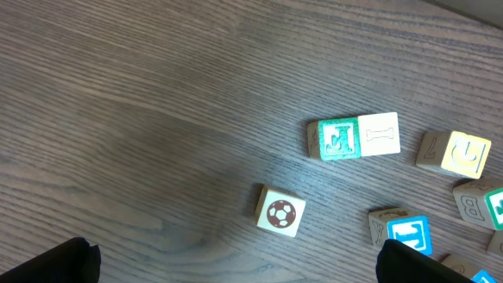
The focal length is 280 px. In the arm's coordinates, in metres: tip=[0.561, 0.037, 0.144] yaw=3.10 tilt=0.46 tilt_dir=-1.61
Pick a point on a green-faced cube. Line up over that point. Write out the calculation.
Green-faced cube: at (333, 134)
Spot straight below the gripper: (226, 195)
Offset right in the picture ≈ 0.080 m
Offset up in the picture ≈ 0.051 m
Picture right, in the arm's axes = (cos(yaw), sin(yaw)) = (cos(3.10), sin(3.10)) = (-0.999, 0.042)
Picture up, in the arm's axes = (-sin(yaw), cos(yaw)) = (-0.042, -0.999)
Move = offset right * picture right + offset up * picture up = 0.080 * (-0.999, 0.042) + 0.051 * (-0.042, -0.999) = (-0.082, -0.048) m
Goal = tip + move = (0.561, 0.037) + (-0.082, -0.048) = (0.479, -0.011) m
Length of the move = sqrt((-0.082)^2 + (-0.048)^2) = 0.095 m
Lined up before the move (within 0.02 m)? 0.095 >= 0.02, so no
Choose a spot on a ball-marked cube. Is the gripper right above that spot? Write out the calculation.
Ball-marked cube: at (279, 210)
Spot straight below the gripper: (226, 195)
Offset right in the picture ≈ 0.040 m
Offset up in the picture ≈ -0.007 m
Picture right, in the arm's axes = (cos(yaw), sin(yaw)) = (cos(3.10), sin(3.10)) = (-0.999, 0.042)
Picture up, in the arm's axes = (-sin(yaw), cos(yaw)) = (-0.042, -0.999)
Move = offset right * picture right + offset up * picture up = 0.040 * (-0.999, 0.042) + (-0.007) * (-0.042, -0.999) = (-0.040, 0.009) m
Goal = tip + move = (0.561, 0.037) + (-0.040, 0.009) = (0.521, 0.046) m
Length of the move = sqrt((-0.040)^2 + 0.009^2) = 0.041 m
Lined up (within 0.02 m)? 0.041 >= 0.02, so no
